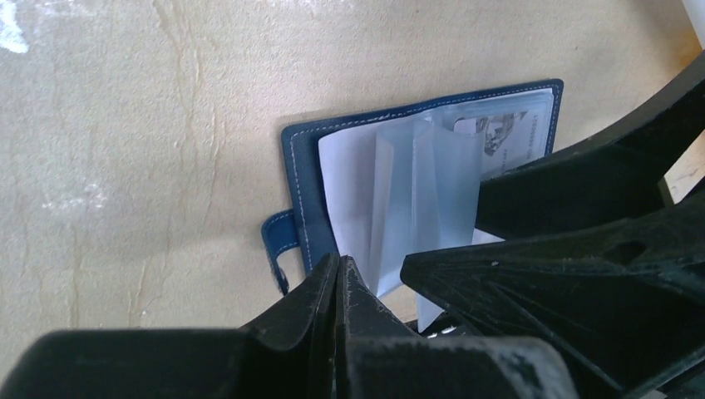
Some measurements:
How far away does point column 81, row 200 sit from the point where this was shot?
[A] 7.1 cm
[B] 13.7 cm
B
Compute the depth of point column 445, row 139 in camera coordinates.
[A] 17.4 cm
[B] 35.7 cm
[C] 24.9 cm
A
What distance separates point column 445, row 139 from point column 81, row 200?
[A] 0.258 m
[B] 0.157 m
B
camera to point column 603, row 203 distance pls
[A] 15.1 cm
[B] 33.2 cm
A
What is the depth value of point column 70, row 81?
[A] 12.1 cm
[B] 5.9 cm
A
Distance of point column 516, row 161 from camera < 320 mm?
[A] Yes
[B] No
A
